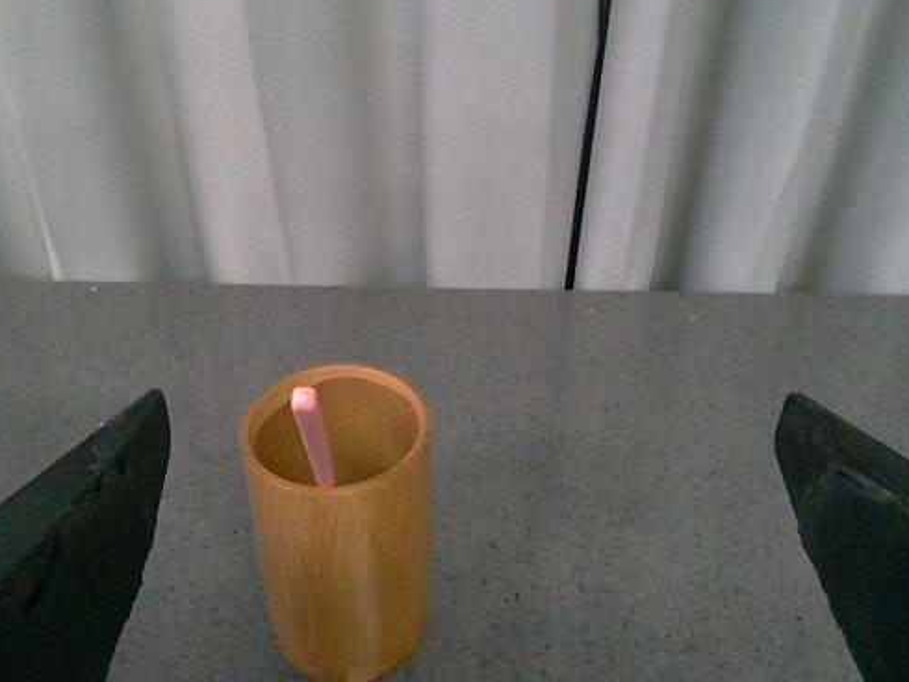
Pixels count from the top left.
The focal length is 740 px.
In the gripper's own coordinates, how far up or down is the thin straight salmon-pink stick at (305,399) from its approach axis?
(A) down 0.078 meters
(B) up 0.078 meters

A

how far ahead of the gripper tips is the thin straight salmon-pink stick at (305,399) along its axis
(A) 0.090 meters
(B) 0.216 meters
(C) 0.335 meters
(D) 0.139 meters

A

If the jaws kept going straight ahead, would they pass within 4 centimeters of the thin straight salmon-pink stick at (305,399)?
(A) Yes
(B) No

B

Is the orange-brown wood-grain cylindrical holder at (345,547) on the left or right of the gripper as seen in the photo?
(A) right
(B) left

B

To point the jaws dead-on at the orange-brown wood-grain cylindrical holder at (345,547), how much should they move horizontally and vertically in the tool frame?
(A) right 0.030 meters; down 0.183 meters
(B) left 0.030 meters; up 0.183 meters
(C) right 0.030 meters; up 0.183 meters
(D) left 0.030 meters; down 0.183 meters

D

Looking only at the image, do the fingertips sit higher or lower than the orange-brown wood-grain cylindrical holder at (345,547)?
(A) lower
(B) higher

B

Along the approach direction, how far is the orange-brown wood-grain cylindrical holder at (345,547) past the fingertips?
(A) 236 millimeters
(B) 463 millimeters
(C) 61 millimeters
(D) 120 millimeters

D

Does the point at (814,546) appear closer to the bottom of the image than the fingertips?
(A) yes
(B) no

A

